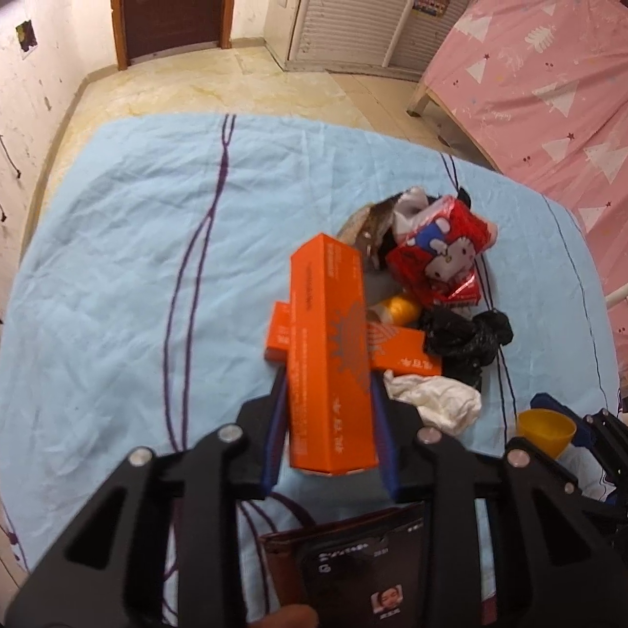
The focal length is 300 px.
Suppose the blue cloth @ (81, 355) gets nudged to the left in the picture; would it end up more centred? no
Right or left: which direction should I push the blue cloth @ (81, 355) to close its gap with the photo's centre line? right
